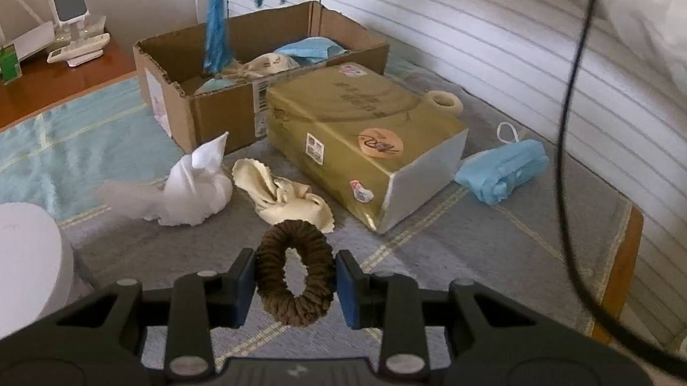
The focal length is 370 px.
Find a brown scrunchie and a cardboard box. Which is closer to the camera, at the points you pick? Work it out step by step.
Brown scrunchie: at (296, 312), depth ~ 13.0 cm
Cardboard box: at (379, 147), depth ~ 22.4 cm
Compare the depths: 13.0 < 22.4
Answer: brown scrunchie
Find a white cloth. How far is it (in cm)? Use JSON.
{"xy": [198, 189], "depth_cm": 23.9}
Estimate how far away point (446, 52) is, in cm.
43.0
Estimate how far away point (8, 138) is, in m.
0.322
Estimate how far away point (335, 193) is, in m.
0.261
